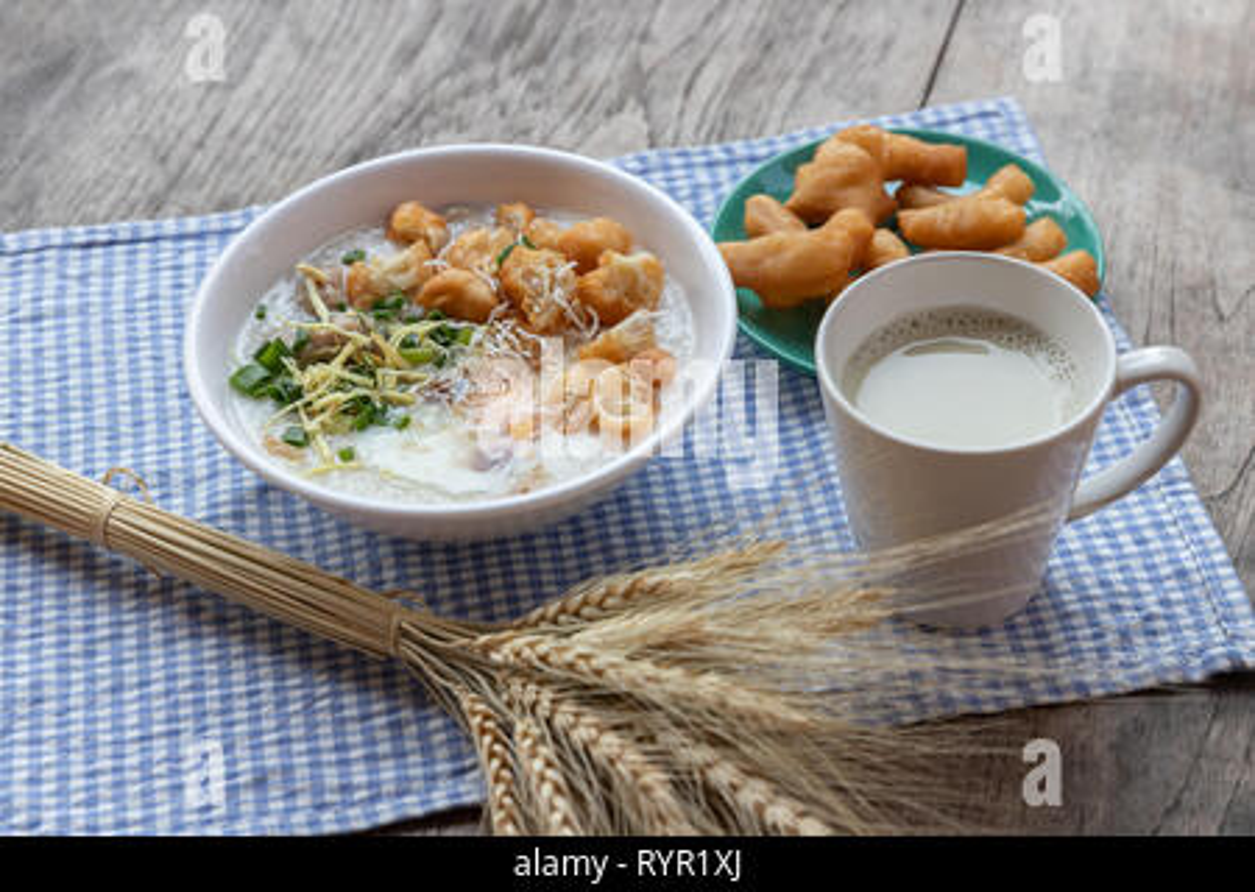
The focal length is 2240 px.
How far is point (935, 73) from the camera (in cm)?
87.3
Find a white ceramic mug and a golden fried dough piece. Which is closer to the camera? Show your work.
White ceramic mug: at (1002, 472), depth ≈ 61.6 cm
Golden fried dough piece: at (801, 260), depth ≈ 73.3 cm
Compare the depths: 61.6 < 73.3
Closer to the camera: white ceramic mug
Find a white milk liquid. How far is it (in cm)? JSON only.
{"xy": [963, 380], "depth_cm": 65.8}
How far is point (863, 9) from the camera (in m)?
0.90
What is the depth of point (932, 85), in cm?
86.9
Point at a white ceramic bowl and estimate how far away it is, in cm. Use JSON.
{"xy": [442, 190], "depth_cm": 76.6}
